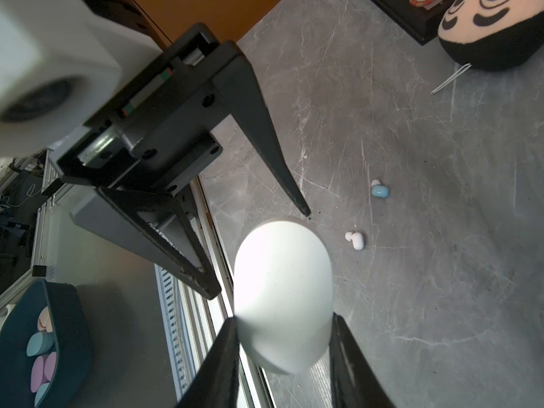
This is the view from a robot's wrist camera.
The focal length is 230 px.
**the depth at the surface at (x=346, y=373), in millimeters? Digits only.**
65

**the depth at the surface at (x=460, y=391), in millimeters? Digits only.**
216

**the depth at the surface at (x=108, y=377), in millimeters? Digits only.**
437

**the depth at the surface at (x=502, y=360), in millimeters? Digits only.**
208

